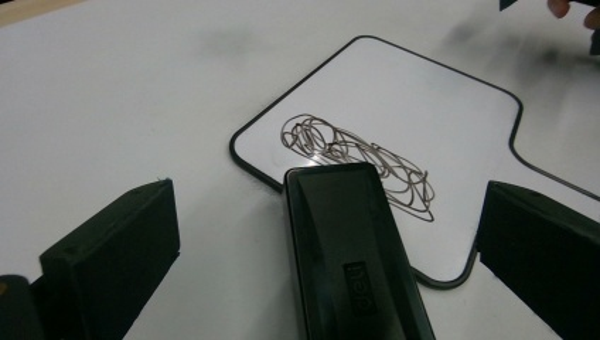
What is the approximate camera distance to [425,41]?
320 millimetres

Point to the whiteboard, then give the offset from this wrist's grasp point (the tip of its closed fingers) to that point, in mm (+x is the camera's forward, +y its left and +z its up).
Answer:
[425, 106], offset (133, -91, 58)

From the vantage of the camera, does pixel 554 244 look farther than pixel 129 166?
No

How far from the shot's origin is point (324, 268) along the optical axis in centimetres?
12.8

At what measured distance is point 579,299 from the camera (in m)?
0.062

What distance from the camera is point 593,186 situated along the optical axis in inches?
8.38

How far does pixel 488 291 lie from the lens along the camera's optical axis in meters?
0.160

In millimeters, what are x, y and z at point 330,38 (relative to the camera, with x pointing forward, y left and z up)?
(308, -30, 132)

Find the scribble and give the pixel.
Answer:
(358, 156)

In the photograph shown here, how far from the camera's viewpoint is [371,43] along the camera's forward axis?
0.990 ft

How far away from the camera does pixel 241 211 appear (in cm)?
17.7

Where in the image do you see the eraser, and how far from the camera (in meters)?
[354, 248], 0.134 meters

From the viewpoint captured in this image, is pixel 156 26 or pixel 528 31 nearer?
pixel 156 26

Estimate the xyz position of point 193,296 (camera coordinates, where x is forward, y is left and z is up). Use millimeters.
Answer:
(147, 51, -61)

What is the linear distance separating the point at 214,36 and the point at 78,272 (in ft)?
0.931

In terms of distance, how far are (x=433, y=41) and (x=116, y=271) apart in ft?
1.151

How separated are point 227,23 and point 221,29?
0.012m

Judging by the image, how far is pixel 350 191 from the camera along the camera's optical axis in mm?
151

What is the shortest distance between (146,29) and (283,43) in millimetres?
132

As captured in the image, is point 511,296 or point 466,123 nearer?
point 511,296
